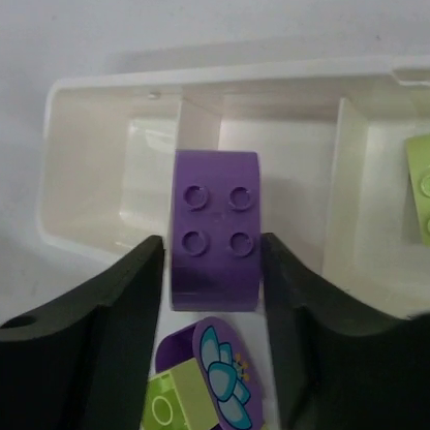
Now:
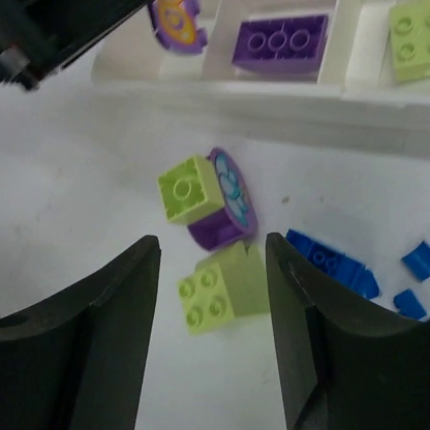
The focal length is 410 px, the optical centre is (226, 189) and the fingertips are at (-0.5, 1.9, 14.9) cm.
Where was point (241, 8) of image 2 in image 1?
[208, 118]
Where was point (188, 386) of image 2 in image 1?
out of view
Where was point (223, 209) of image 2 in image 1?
[217, 425]
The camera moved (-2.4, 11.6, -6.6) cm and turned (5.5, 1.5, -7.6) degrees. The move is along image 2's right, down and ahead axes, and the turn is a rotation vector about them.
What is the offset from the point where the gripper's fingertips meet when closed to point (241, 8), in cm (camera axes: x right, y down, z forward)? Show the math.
Same point in image 1: (208, 118)
Lens distortion: small
Corrected for the turn = (208, 118) rotated by (-5.5, -1.5, 7.6) degrees = (204, 155)
Shift in y = 155 - 8 = 147 px
Pixels from centre = 155 - 189 = -34 px
Depth = (focal length * move down - pixels from centre * move ahead) / shift = (410 * 11.6 - (-34) * (-6.6)) / 147 = (4756 - 224.4) / 147 = 4531.6 / 147 = 30.8 cm
Right of the camera ~ 1.1 cm
Down from the camera ~ -13.8 cm
From the fingertips = (right, down, depth) - fingertips = (1.1, -13.8, 30.8) - (-0.5, 1.9, 14.9) = (1.6, -15.7, 15.9) cm
Between the fingers? no
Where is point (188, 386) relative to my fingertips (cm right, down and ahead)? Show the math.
Same point in image 1: out of view, so can't triangulate
Depth by eye ~ 28.5 cm
Right of the camera = (x - centre x) * depth / focal length = (188 - 226) * 28.5 / 410 = -2.6 cm
Down from the camera = (y - centre y) * depth / focal length = (386 - 189) * 28.5 / 410 = 13.7 cm
From the fingertips = (right, down, depth) - fingertips = (-2.6, 13.7, 28.5) - (-0.5, 1.9, 14.9) = (-2.1, 11.8, 13.6) cm
Between the fingers? no
